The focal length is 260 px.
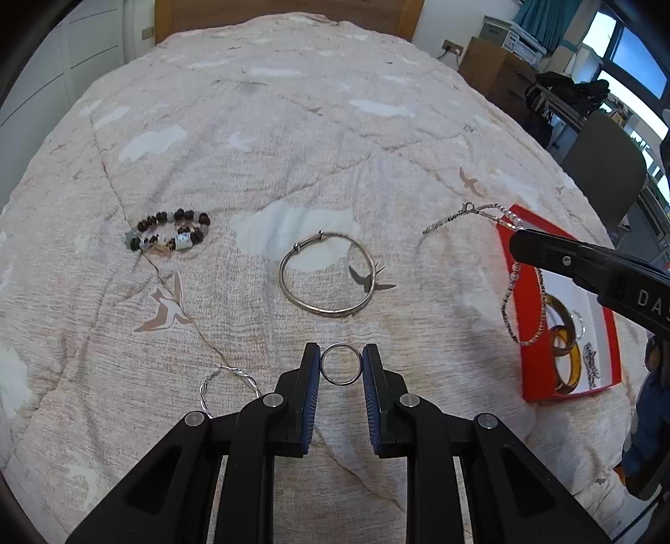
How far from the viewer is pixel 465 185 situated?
281 millimetres

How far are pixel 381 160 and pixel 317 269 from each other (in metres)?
0.171

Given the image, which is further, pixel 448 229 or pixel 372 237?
pixel 448 229

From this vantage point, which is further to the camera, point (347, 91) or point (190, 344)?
point (347, 91)

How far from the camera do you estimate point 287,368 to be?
14.8cm

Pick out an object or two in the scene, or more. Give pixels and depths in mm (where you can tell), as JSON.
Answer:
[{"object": "small silver ring", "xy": [341, 363]}, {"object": "dark beaded bracelet", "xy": [168, 230]}, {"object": "twisted hoop earring", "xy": [247, 379]}, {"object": "silver bangle", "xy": [329, 312]}, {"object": "necklace", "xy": [509, 293]}, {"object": "red box", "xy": [528, 368], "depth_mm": 169}]

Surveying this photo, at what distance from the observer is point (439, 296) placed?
0.193 meters

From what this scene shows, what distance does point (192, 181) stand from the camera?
0.668 ft

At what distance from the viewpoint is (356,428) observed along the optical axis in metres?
0.139

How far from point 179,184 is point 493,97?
1.822 meters

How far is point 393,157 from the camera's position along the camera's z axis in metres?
0.280

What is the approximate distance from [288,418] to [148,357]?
0.121 m

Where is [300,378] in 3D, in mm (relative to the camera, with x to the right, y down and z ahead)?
(-15, 35, 91)

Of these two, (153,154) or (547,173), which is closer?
(153,154)

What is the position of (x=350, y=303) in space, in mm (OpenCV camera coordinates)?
(6, 12, 178)

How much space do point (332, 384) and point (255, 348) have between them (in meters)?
0.052

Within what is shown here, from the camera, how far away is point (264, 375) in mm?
143

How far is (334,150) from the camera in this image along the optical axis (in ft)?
0.864
